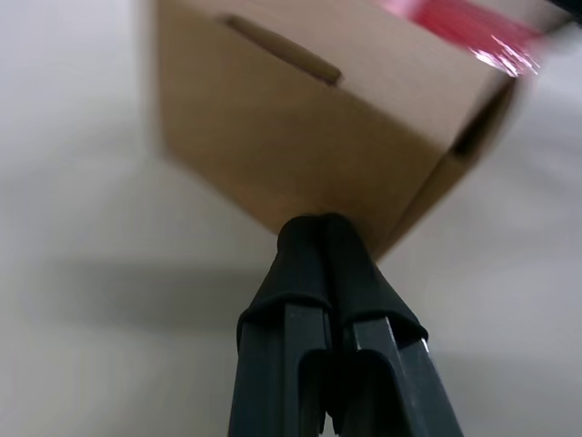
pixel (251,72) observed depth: 83mm
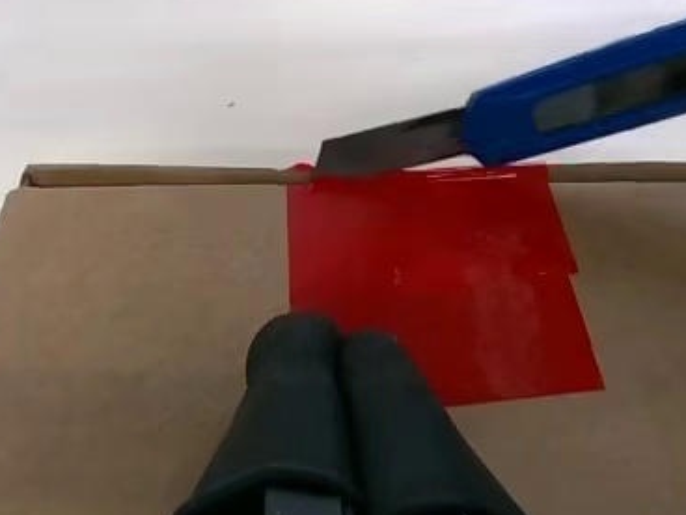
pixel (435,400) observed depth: 89mm
